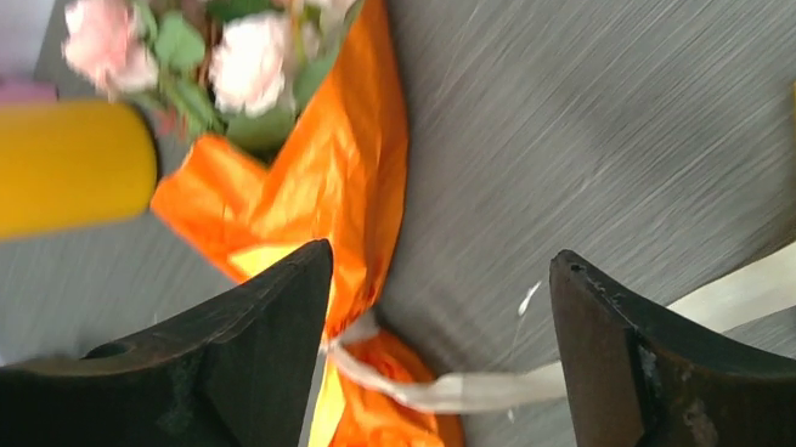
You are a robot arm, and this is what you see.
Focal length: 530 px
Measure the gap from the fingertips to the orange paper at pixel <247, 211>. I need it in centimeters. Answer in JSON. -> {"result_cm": 18.4}
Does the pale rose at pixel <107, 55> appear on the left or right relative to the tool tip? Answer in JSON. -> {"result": "left"}
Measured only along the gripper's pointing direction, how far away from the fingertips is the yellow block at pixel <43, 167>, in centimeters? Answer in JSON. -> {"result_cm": 20.1}
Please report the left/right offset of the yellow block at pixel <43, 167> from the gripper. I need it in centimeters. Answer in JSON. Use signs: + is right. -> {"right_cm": -32.9}
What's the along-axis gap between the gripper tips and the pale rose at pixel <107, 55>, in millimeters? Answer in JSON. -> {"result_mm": 197}
